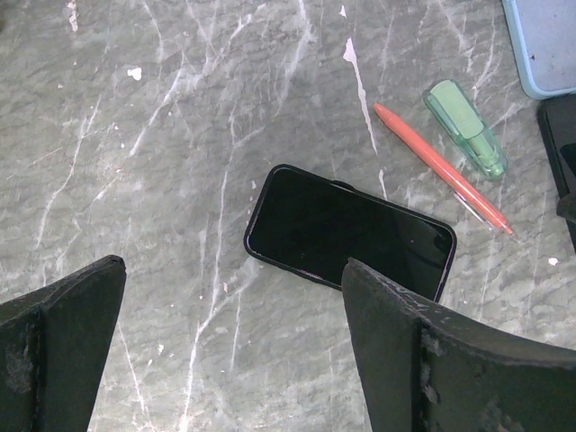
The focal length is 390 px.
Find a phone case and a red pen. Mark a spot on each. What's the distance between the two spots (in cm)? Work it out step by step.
Phone case: pixel (337, 184), depth: about 29.4 cm
Red pen: pixel (396, 125), depth: about 30.2 cm
Difference in the image plane: about 6.7 cm
Depth difference = 30.2 - 29.4 = 0.8 cm
Straight-line distance = sqrt(difference in the image plane^2 + depth difference^2) = sqrt(6.7^2 + 0.8^2) = 6.7 cm
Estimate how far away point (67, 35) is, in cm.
32.5
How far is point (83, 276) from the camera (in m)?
0.12
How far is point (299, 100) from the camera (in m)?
0.32
